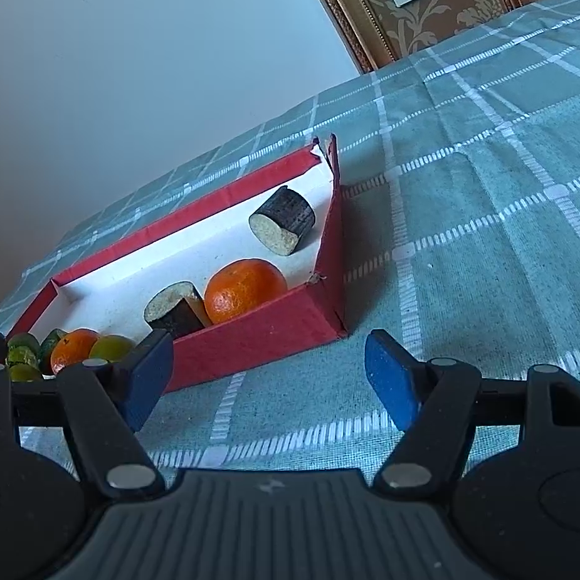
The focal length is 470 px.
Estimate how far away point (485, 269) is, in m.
0.197
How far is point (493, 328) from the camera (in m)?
0.166
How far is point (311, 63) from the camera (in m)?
0.904
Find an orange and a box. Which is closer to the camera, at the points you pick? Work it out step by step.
Orange: at (248, 283), depth ≈ 24.0 cm
Box: at (105, 291), depth ≈ 43.5 cm
Depths: 24.0 < 43.5
Answer: orange
